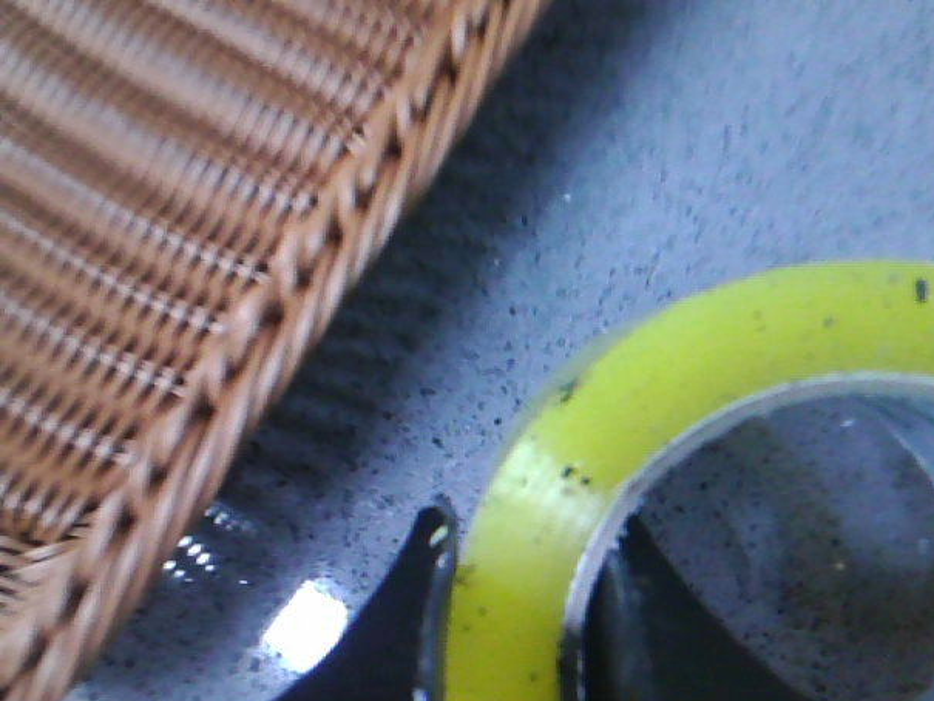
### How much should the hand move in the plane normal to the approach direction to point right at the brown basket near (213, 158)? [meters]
left by 0.080, then up by 0.047

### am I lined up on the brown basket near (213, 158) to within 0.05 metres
No

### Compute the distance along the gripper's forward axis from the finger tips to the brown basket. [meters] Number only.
0.124

